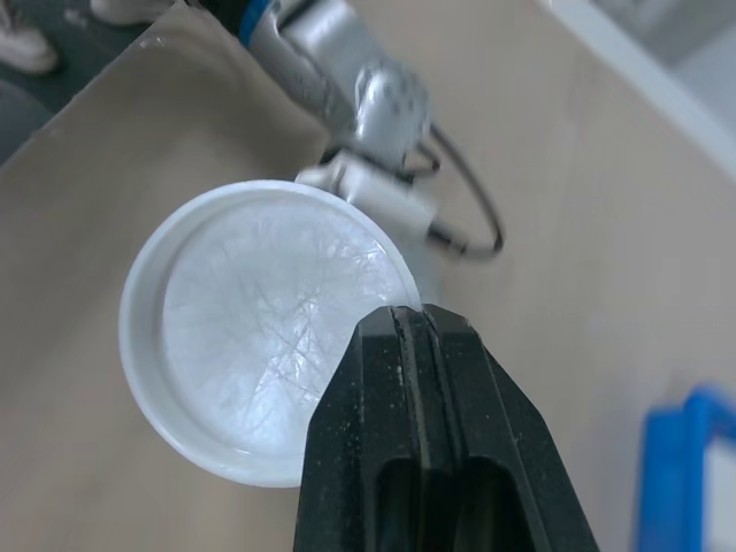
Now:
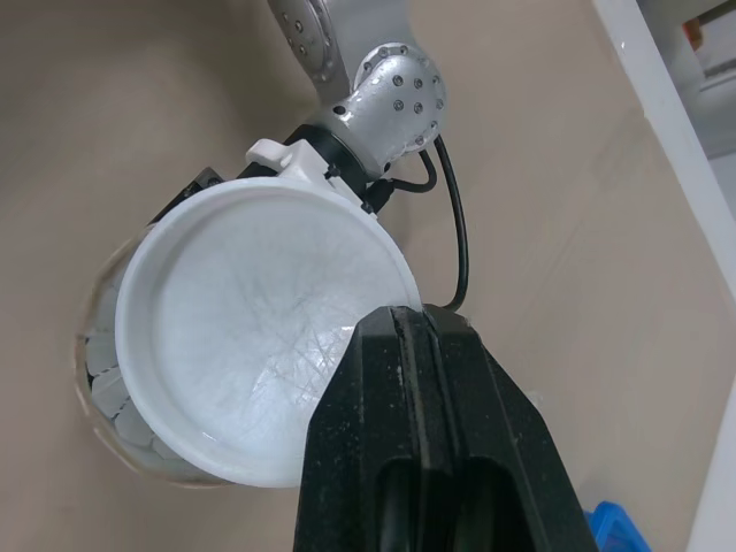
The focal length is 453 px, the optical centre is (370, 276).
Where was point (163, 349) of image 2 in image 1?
moved
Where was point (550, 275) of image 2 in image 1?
[563, 215]
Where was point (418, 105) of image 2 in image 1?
[409, 103]
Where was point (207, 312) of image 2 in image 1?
moved
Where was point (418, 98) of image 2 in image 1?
[407, 98]
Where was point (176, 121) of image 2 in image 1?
hidden
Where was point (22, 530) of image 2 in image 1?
out of view
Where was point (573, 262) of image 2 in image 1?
[579, 198]
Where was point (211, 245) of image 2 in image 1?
moved
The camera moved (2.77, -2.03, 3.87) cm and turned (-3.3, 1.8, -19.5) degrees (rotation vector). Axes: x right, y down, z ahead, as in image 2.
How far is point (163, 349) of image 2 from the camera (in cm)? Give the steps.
Same point in image 1: it moved, so can't triangulate
Estimated depth: about 9.8 cm
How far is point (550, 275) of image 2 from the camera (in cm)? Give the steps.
Same point in image 1: (563, 215)
Lens distortion: small
With the camera's turn undone = (563, 215) rotated by (3.3, -1.8, 19.5) degrees = (561, 255)
Parallax in y = 255 - 275 = -20 px
Pixels from centre = 255 - 276 = -21 px
Depth = (focal length * move down - pixels from centre * move ahead) / parallax = (453 * (-2.03) - (-21) * 3.87) / (-20) = (-919.59 - (-81.27)) / (-20) = -838.32 / (-20) = 41.9 cm
